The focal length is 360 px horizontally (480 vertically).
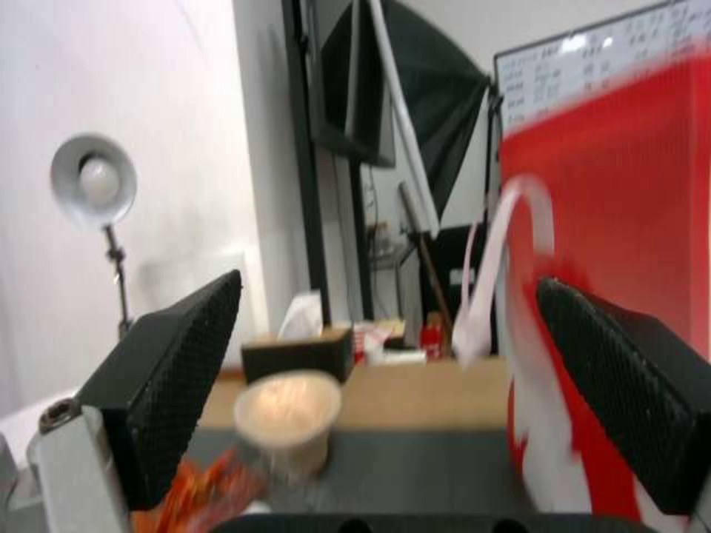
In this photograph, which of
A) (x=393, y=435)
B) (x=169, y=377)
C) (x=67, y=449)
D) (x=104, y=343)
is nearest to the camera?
(x=67, y=449)

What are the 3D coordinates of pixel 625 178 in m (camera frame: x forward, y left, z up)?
(0.178, -0.134, 0.033)

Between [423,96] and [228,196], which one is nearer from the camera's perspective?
[228,196]

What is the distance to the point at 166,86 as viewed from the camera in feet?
2.921

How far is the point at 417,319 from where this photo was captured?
104.94 inches

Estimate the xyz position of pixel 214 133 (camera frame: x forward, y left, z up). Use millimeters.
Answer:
(865, 350, 243)

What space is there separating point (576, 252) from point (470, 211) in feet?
8.604

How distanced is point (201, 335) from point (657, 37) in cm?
285.6

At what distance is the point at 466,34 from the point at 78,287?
2.508 m

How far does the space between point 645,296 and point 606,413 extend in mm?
123

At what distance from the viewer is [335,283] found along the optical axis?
3.908 ft

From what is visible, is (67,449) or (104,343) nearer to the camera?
(67,449)

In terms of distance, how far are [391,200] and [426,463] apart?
7.885ft

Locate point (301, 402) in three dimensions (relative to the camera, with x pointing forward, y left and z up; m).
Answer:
(0.578, 0.092, -0.165)

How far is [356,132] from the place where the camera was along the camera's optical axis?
1.019 metres

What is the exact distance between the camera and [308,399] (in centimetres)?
56.9

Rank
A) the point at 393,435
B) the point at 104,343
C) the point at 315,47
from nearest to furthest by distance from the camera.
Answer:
1. the point at 393,435
2. the point at 315,47
3. the point at 104,343

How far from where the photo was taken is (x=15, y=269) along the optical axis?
3.649 ft

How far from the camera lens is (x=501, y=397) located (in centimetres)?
60.0

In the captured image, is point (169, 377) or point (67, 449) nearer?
point (67, 449)

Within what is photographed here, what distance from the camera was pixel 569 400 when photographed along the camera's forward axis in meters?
0.253

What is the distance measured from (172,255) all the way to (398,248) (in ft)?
4.334

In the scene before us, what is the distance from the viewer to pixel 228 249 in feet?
2.909
